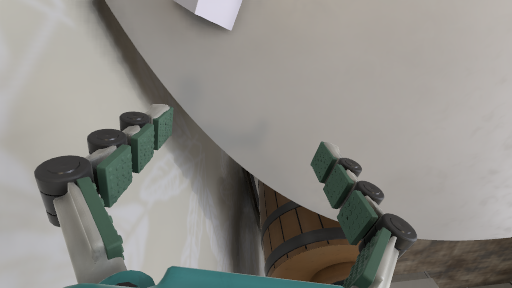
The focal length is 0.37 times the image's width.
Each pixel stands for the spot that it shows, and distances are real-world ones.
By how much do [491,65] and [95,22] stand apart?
1.782ft

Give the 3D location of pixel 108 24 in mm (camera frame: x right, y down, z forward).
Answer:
(-200, -162, 276)

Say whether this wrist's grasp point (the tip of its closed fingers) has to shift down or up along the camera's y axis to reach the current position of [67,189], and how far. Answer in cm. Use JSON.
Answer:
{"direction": "down", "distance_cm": 1.8}

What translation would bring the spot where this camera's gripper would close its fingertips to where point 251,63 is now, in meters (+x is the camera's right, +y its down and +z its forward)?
(0.000, -0.109, 0.134)

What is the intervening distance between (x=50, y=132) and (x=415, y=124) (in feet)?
1.56

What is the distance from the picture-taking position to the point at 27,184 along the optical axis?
0.16 m

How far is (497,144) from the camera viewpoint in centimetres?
36.2

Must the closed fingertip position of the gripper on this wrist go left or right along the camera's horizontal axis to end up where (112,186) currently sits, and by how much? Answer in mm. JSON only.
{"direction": "left", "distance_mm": 53}

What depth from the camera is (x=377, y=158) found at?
1.216ft

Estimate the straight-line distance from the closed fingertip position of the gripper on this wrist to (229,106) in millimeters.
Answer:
177

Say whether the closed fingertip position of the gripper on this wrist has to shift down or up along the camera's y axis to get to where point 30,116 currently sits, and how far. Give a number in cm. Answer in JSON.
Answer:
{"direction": "up", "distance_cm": 2.0}

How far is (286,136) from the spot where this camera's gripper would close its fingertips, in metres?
0.20

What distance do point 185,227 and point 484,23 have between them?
1.824 feet

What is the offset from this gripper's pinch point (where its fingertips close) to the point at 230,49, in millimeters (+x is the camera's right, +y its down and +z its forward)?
(-28, -125, 125)

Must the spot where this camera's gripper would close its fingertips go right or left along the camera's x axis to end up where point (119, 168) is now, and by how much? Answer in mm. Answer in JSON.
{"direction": "left", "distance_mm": 51}

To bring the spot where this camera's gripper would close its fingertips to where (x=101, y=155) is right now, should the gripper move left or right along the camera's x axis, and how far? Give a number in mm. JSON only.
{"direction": "left", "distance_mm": 57}

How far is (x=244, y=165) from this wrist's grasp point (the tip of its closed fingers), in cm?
22.6

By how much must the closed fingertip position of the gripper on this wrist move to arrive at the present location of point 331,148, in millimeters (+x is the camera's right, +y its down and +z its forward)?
(60, 6, -4)

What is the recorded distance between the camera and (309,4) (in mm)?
251

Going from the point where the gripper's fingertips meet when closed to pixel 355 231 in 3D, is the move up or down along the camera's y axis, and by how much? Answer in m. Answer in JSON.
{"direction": "down", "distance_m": 0.047}
